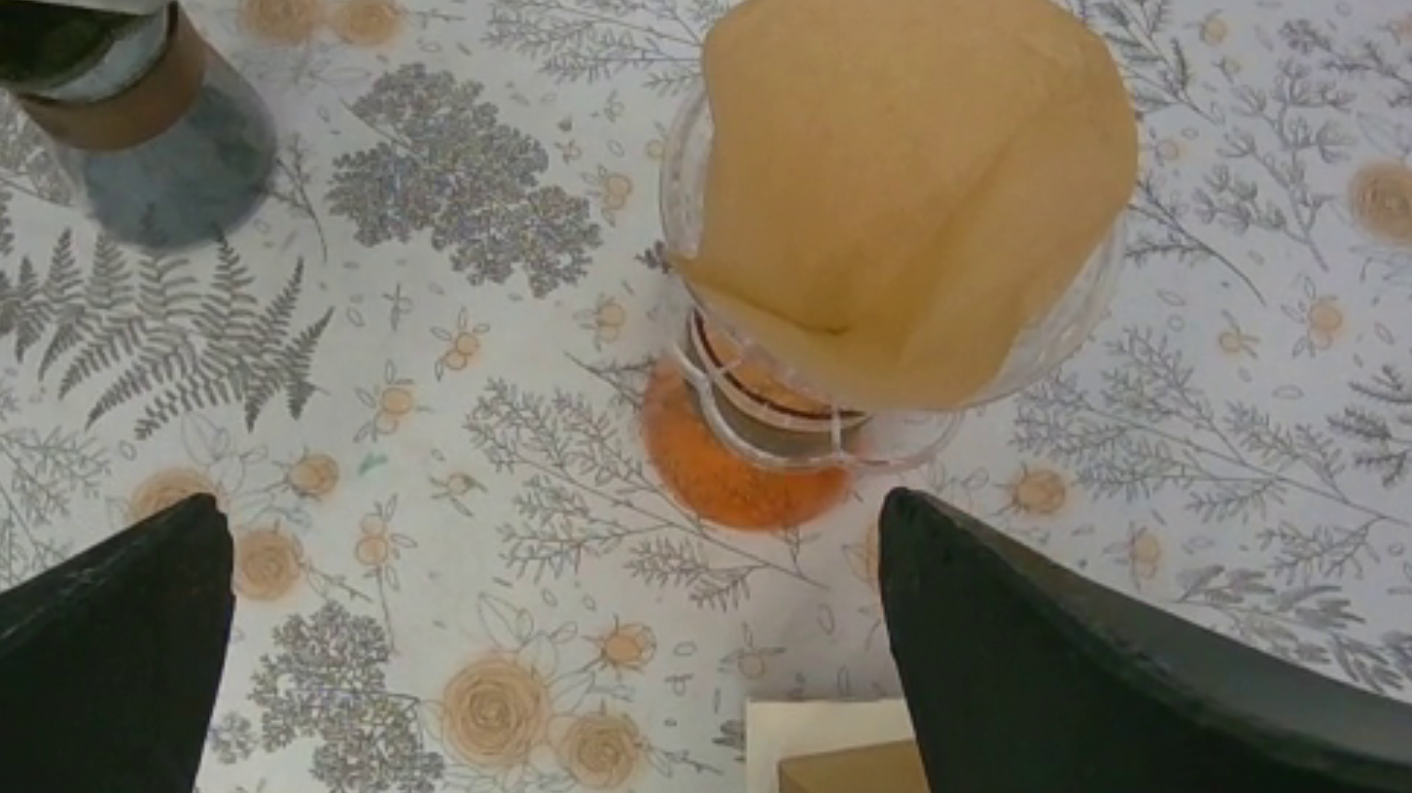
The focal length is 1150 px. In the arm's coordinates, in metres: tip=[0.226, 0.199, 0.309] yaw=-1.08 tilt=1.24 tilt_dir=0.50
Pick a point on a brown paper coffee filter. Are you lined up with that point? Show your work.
Brown paper coffee filter: pixel (917, 164)
Going straight down, the gripper lands at: (599, 718)
Error right in the image ≈ 0.088 m
Error up in the image ≈ 0.121 m
Image right, in the arm's axes = (cos(yaw), sin(yaw)) = (cos(-1.08), sin(-1.08)) = (0.471, -0.882)
Image up, in the arm's axes = (-sin(yaw), cos(yaw)) = (0.882, 0.471)
Move = error right × image right + error up × image up = 0.088 × (0.471, -0.882) + 0.121 × (0.882, 0.471) = (0.148, -0.021) m
New position = tip + move = (0.226, 0.199) + (0.148, -0.021) = (0.374, 0.178) m
Length of the move = √(0.148² + (-0.021)²) = 0.149 m
Lined up (within 0.02 m)? 0.149 ≥ 0.02, so no
